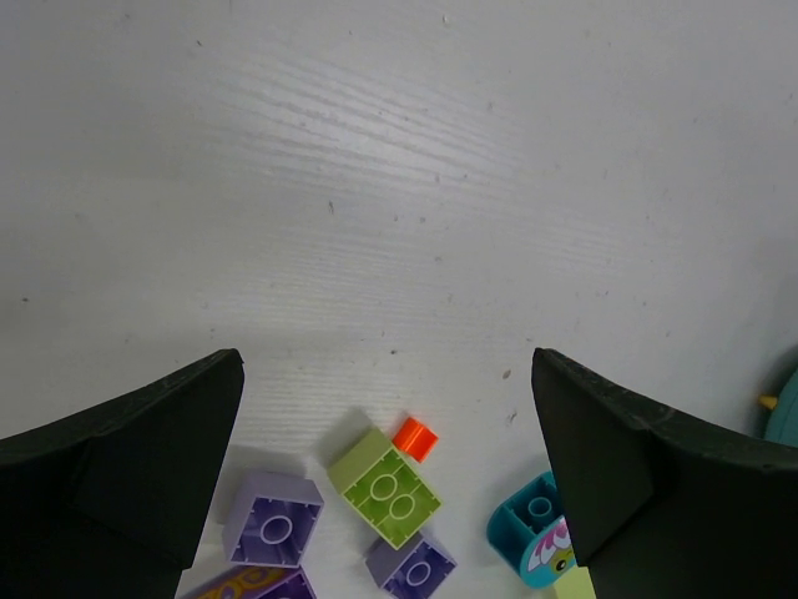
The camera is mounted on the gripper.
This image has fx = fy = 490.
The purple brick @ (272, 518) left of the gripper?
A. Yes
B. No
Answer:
A.
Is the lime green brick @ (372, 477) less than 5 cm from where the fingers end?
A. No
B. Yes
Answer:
A.
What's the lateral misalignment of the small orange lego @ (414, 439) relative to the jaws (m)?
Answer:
right: 0.012 m
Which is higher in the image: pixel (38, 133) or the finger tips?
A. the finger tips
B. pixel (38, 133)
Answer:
B.
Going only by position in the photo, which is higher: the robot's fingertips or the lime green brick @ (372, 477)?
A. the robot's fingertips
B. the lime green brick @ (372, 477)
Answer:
A.
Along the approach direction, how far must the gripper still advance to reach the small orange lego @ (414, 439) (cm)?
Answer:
1.9 cm
